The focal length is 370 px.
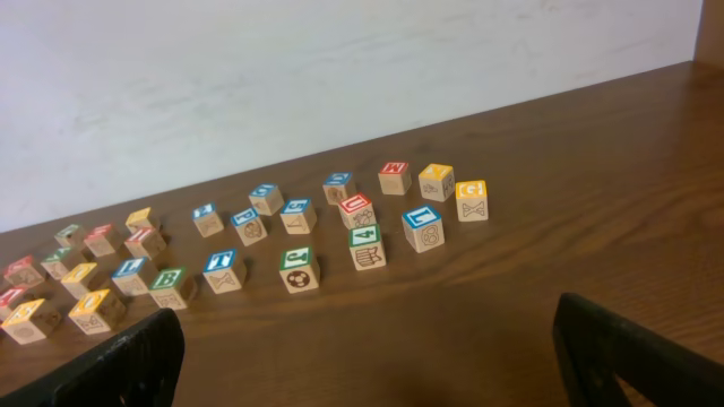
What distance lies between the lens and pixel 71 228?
52.3cm

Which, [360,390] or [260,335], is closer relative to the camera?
[360,390]

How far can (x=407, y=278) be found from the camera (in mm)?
333

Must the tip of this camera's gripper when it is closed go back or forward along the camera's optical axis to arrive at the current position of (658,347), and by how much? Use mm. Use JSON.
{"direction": "back", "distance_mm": 30}

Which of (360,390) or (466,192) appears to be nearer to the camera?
(360,390)

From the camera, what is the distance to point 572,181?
39.1 centimetres

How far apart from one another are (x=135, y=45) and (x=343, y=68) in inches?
11.67

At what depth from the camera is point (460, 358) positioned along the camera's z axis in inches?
10.10

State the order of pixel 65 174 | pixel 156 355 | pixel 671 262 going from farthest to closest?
1. pixel 65 174
2. pixel 671 262
3. pixel 156 355

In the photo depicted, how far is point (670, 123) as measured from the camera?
43.9cm

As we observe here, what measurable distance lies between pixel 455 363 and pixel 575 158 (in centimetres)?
30.1

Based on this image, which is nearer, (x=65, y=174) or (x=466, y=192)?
(x=466, y=192)

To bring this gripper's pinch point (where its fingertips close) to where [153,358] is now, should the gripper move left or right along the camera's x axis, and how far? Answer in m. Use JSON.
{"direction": "left", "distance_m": 0.045}

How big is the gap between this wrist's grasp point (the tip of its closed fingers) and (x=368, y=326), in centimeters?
21.6

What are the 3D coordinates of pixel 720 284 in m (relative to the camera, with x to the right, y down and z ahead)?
(0.254, 0.058, 0.256)

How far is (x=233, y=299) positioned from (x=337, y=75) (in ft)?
1.158

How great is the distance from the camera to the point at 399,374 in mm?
258

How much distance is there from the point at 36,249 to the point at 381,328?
1.934 ft

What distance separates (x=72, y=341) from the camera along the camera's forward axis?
0.367 metres

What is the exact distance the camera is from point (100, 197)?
63.7 centimetres

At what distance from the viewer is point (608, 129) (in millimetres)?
461

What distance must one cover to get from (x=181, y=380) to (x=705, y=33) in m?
0.785

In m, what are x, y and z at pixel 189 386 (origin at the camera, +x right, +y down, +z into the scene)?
(-0.135, 0.147, 0.291)

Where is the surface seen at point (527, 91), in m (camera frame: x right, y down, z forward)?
(0.265, -0.174, 0.571)

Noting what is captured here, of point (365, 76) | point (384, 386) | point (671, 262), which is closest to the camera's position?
point (384, 386)

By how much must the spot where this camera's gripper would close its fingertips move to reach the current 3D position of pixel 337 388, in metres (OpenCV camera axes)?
(-0.015, 0.098, 0.165)

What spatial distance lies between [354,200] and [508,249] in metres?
0.163
